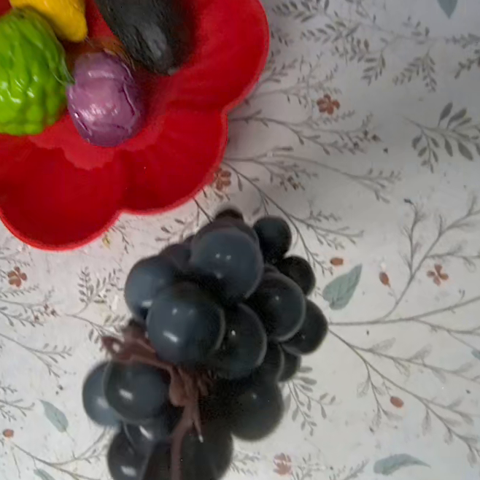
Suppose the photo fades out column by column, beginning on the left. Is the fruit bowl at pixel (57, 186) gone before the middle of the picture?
yes
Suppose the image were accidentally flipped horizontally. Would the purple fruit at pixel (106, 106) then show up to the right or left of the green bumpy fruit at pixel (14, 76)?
left
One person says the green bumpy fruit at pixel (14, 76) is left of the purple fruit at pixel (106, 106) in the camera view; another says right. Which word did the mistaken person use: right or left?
right
